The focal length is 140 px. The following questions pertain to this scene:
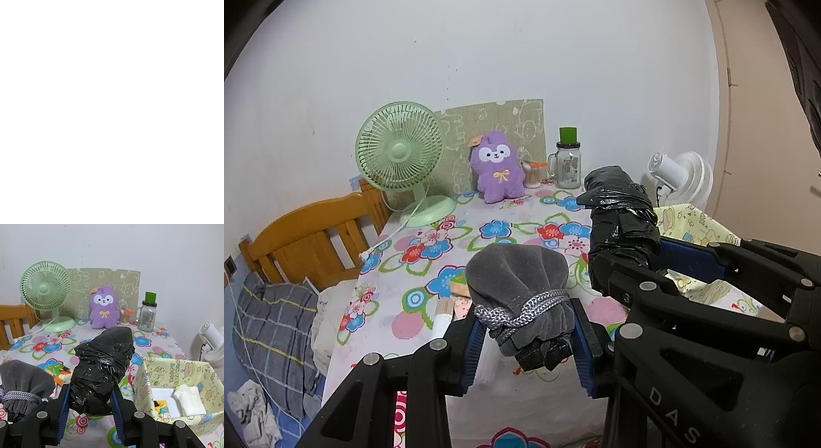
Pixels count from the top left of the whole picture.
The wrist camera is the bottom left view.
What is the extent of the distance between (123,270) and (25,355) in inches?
23.94

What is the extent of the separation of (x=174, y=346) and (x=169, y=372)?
295 mm

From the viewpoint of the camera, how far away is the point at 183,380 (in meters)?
0.311

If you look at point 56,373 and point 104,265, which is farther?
point 104,265

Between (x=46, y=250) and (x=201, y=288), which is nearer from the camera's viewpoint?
(x=46, y=250)

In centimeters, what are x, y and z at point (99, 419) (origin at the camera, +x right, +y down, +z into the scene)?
(-2.1, 17.3, 24.9)

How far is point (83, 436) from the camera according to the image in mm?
210

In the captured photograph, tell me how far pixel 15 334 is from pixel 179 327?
106.5cm

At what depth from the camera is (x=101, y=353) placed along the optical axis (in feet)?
0.394

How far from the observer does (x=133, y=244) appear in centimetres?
60.6

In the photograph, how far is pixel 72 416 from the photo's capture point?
0.812ft

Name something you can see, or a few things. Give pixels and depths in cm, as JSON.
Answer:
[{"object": "mint-green desk fan", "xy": [46, 294], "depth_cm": 48.3}, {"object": "purple plush toy", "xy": [104, 308], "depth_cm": 63.4}, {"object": "green lid", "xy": [150, 298], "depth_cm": 60.5}, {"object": "flowered cloth", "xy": [51, 343], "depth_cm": 50.7}]

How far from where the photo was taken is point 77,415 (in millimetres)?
251

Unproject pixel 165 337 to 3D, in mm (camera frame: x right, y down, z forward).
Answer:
(252, 3, 626)

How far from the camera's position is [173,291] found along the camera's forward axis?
720mm

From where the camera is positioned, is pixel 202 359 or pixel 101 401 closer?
pixel 101 401

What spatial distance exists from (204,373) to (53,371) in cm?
39.6

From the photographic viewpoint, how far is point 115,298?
67.3 cm
